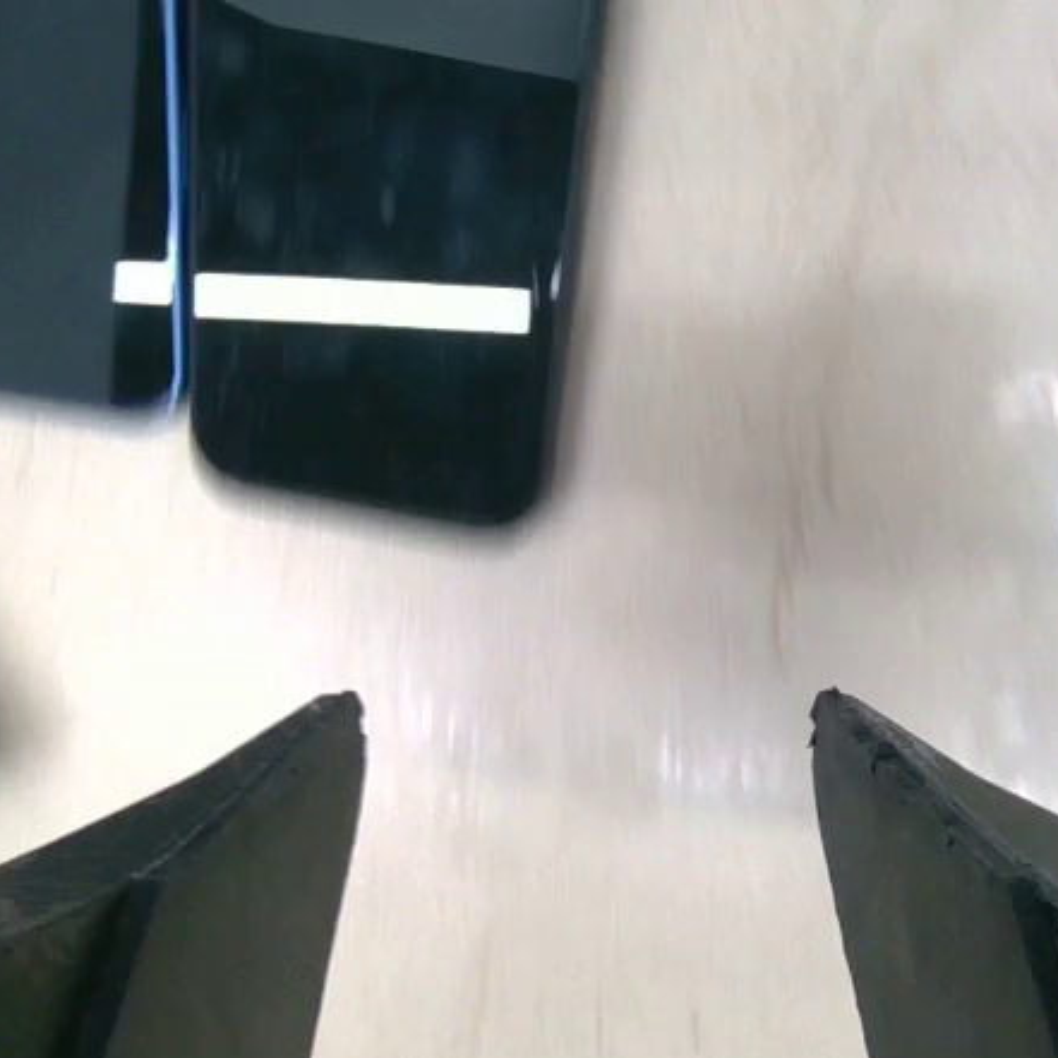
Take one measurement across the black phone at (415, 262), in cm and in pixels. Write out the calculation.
Physical size ≈ 7.1 cm
Edge pixels: (190, 262), (574, 262)
Apparent size = 574 - 190 = 384 px
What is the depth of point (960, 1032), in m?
0.087
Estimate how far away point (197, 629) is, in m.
0.219
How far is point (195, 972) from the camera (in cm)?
8.4
